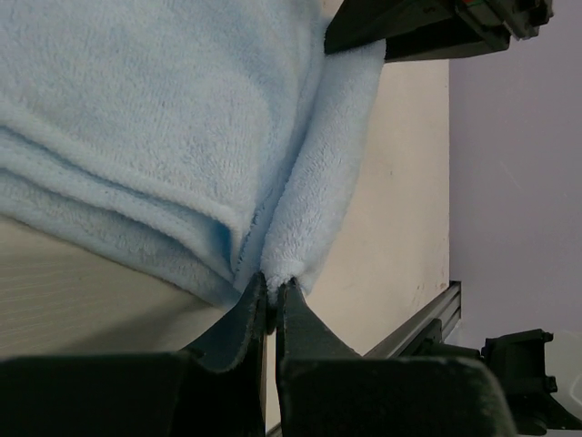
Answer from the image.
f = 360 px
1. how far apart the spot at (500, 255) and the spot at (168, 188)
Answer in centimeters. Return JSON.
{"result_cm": 65.8}
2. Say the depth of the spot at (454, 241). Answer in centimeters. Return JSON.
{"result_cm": 67.2}
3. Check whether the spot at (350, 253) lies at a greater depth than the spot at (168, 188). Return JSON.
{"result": true}
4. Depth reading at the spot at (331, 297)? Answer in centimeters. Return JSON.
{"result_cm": 25.1}
